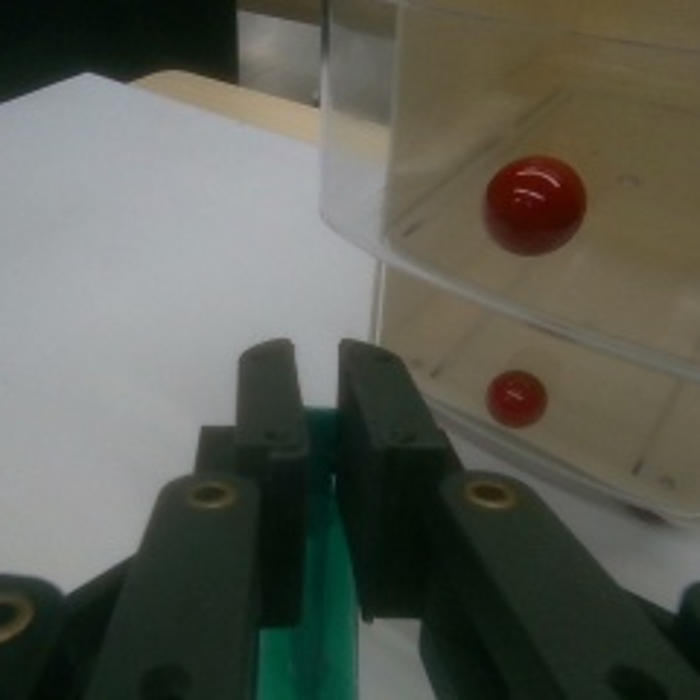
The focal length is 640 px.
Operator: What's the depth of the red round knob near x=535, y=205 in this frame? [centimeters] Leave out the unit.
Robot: 10.8
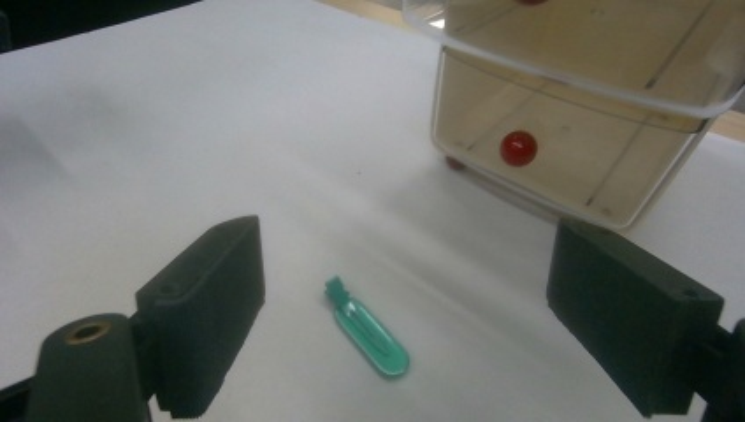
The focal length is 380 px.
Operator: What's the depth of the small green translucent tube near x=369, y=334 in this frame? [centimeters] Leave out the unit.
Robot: 17.7
